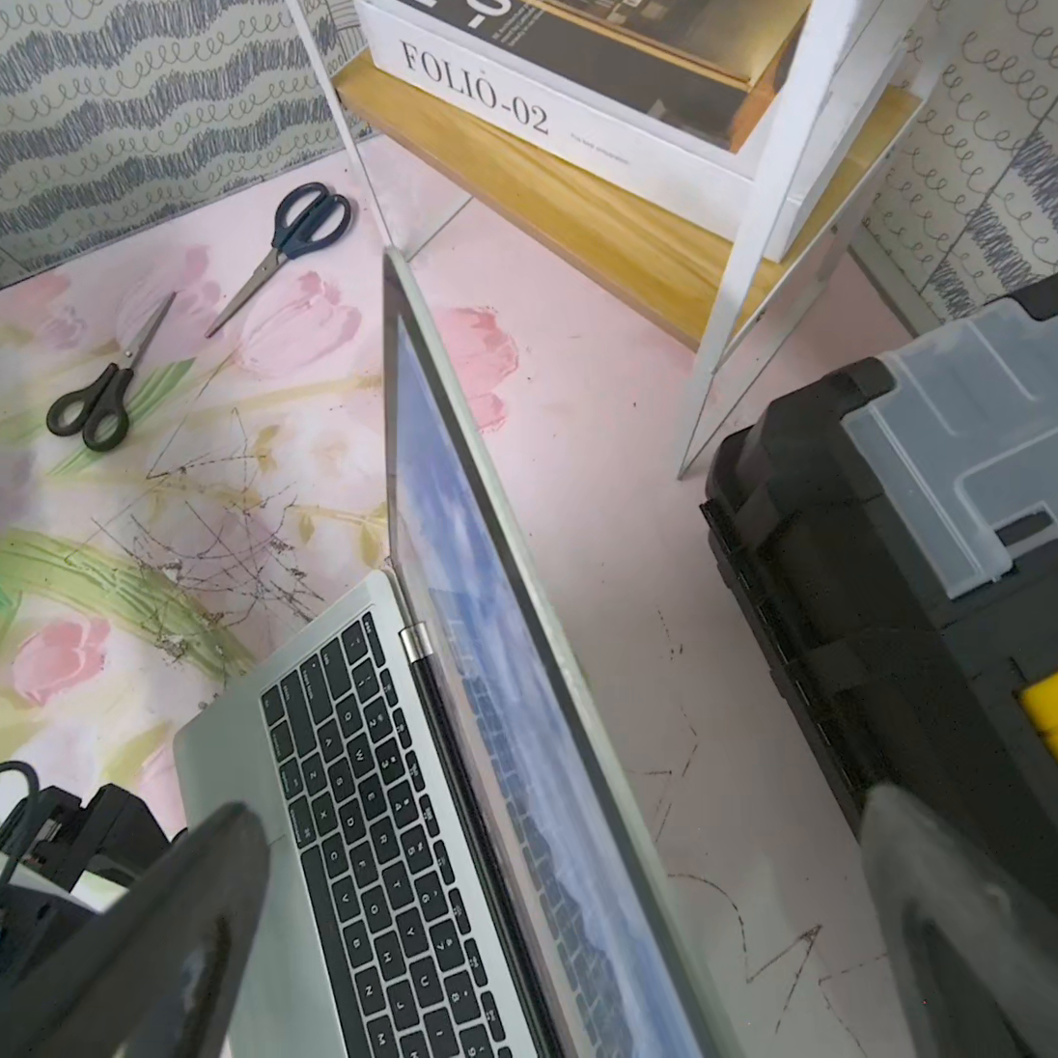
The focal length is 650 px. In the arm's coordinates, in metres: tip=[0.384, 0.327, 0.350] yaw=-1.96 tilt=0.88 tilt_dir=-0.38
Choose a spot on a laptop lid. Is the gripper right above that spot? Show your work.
Laptop lid: at (627, 991)
Going straight down, the gripper lands at: (562, 819)
Gap right in the image ≈ 0.013 m
Gap up in the image ≈ -0.029 m
Image right, in the arm's axes = (cos(yaw), sin(yaw)) = (cos(-1.96), sin(-1.96)) = (-0.379, -0.925)
Image up, in the arm's axes = (-sin(yaw), cos(yaw)) = (0.925, -0.379)
Move = gap right * image right + gap up * image up = 0.013 * (-0.379, -0.925) + (-0.029) * (0.925, -0.379) = (-0.032, -0.001) m
New position = tip + move = (0.384, 0.327) + (-0.032, -0.001) = (0.352, 0.326) m
Length of the move = sqrt((-0.032)^2 + (-0.001)^2) = 0.032 m
Lined up (within 0.02 m)? 0.032 >= 0.02, so no
